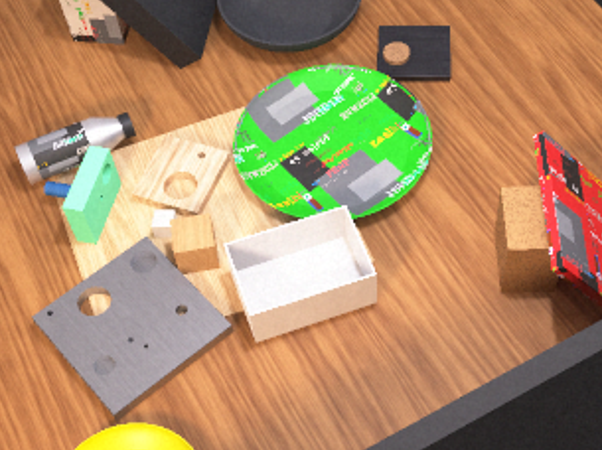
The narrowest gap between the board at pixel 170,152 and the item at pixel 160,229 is 10 mm.
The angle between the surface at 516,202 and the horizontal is 0°.
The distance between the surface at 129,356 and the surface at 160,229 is 160 mm.
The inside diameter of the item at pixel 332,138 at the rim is 229 mm.
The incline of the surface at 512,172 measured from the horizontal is 0°.
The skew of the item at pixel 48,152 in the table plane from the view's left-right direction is 25°.
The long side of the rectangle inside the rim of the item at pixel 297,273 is 134 mm.
